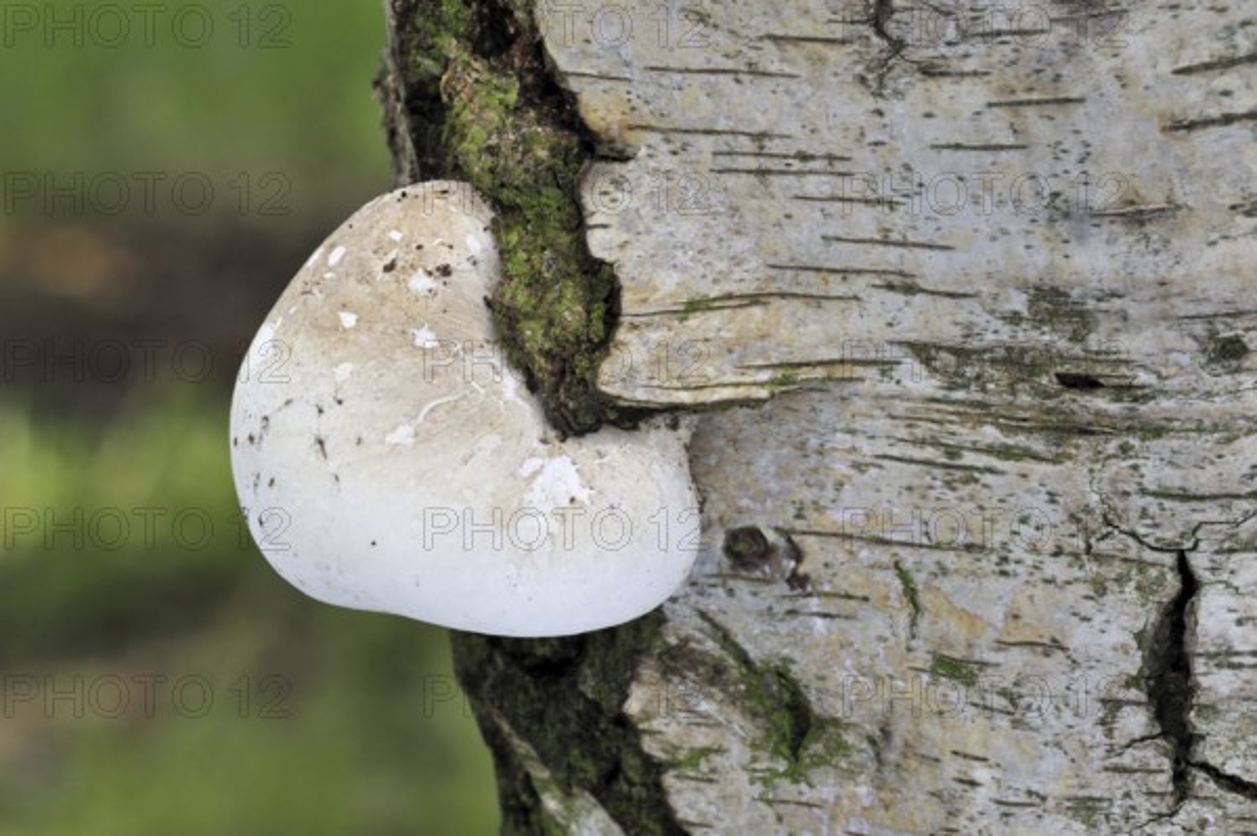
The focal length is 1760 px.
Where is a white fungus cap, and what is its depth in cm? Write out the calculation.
Pixel: (440, 447)
Opposite edges: (281, 296), (629, 619)
Size in the image = sqrt((629 - 281)**2 + (619 - 296)**2) = 475 px
Real size ~ 11.5 cm
Distance from the camera = focal length * real size / size in the image = 1760 * 11.5 / 475 = 42.6 cm
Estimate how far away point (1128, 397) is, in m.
0.42
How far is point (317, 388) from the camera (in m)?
0.43
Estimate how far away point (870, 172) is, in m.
0.41
